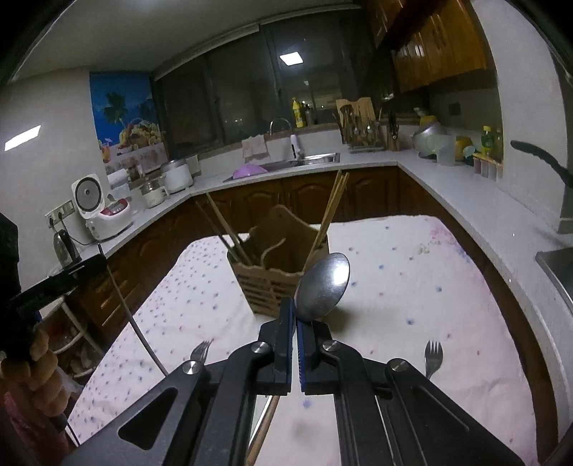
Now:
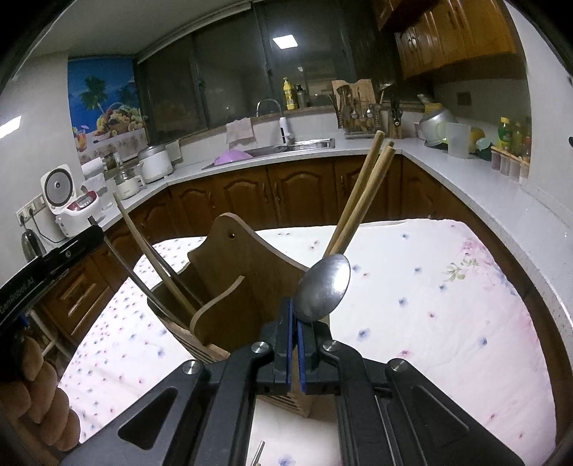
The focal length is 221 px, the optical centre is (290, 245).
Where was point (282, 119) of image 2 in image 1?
[292, 136]
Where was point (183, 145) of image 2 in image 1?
[202, 159]
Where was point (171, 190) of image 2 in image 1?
[194, 200]
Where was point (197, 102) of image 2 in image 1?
[213, 119]
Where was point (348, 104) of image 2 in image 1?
[350, 122]
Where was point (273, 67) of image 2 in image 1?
[282, 86]
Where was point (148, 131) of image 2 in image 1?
[166, 145]
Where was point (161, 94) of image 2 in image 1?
[178, 110]
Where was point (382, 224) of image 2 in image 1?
[372, 220]
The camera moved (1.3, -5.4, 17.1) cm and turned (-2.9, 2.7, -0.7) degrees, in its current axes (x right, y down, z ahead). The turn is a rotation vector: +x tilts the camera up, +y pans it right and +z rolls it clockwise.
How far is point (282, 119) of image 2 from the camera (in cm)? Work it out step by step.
In image 1: (292, 136)
Lens distortion: too large to triangulate
Depth by eye: about 130.8 cm
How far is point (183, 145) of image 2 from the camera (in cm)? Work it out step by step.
In image 1: (202, 159)
Lens distortion: too large to triangulate
Depth by eye: about 163.6 cm
